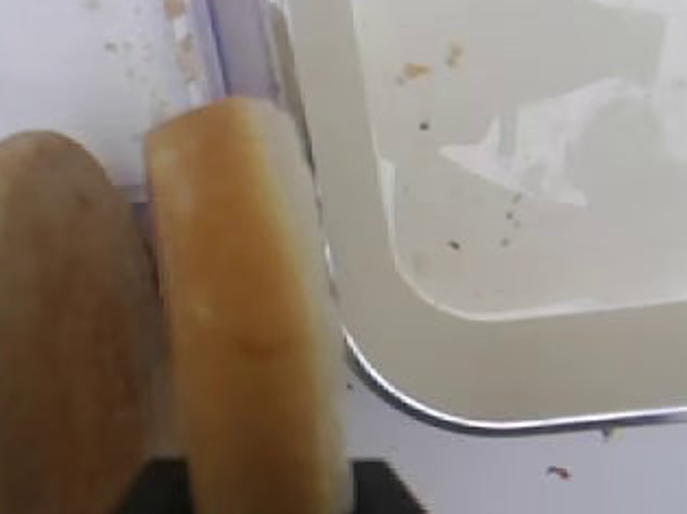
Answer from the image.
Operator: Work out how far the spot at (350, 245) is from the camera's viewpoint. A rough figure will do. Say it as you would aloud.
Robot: Twenty centimetres
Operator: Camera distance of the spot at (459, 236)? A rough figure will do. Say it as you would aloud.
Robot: Twenty centimetres
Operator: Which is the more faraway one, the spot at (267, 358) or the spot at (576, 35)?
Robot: The spot at (576, 35)
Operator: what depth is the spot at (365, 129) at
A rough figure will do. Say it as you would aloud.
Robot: Nineteen centimetres
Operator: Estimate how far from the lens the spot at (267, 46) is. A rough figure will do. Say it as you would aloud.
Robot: Nineteen centimetres
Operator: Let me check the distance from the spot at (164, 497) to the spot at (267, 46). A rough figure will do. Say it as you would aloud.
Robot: Ten centimetres
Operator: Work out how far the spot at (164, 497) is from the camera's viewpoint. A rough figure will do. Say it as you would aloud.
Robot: Ten centimetres
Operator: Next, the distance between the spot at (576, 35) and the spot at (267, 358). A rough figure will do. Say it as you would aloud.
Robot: Eleven centimetres
